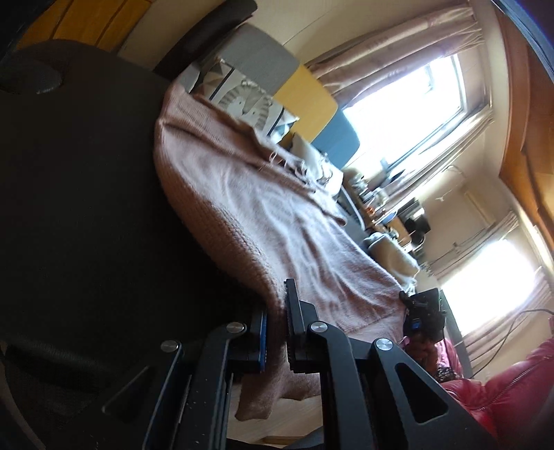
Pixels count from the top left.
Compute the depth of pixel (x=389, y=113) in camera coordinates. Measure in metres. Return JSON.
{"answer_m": 1.48}

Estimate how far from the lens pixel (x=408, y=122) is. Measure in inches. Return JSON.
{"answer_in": 63}

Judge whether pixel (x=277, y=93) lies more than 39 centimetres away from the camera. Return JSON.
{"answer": true}

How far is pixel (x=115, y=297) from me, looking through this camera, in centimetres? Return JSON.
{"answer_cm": 11}

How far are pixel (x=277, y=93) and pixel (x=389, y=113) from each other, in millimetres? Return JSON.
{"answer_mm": 1184}

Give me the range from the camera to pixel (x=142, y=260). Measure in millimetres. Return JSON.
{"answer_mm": 148}

